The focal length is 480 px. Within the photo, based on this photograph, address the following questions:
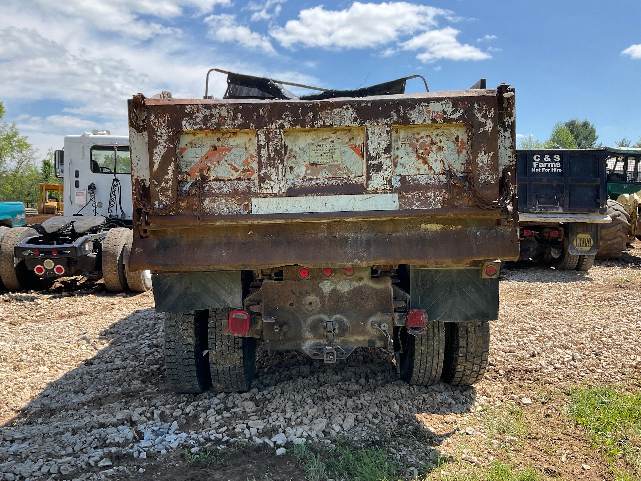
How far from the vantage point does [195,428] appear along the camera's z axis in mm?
3541

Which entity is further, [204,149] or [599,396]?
[599,396]

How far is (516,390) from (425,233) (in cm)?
192

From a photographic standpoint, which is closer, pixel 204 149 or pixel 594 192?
pixel 204 149

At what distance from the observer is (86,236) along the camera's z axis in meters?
8.25

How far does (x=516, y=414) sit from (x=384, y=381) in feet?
3.61

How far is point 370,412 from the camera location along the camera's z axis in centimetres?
369

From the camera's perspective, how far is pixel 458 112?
10.5ft

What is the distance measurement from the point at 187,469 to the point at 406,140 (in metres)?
2.57

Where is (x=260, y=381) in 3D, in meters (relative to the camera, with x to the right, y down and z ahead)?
(-0.54, 1.27, 4.33)

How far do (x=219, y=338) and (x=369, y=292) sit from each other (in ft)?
4.11

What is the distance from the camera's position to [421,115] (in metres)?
3.23

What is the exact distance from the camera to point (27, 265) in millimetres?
8055

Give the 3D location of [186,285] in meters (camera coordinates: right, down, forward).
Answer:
(-1.00, 0.33, 3.57)

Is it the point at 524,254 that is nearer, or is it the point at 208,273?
the point at 208,273

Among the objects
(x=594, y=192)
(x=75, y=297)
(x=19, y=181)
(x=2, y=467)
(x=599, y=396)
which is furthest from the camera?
(x=19, y=181)

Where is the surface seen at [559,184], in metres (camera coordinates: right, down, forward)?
(4.92, -1.15, 9.88)

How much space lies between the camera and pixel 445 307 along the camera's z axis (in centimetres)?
359

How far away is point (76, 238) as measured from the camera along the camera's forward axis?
8.47 metres

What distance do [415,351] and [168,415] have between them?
2011 mm

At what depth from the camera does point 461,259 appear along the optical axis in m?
3.25

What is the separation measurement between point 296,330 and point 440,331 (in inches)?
45.9

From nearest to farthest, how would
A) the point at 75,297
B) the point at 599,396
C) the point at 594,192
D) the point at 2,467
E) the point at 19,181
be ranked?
the point at 2,467, the point at 599,396, the point at 75,297, the point at 594,192, the point at 19,181
